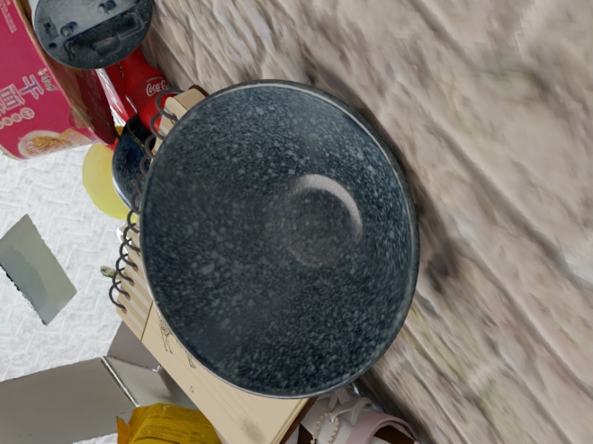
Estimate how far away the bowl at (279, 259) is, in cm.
37.3
